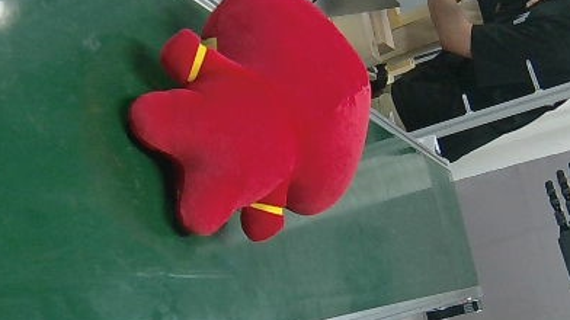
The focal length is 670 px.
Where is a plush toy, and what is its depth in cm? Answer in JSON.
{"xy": [233, 150], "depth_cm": 39.1}
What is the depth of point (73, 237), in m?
0.311
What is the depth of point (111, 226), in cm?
33.9
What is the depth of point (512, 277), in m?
1.685
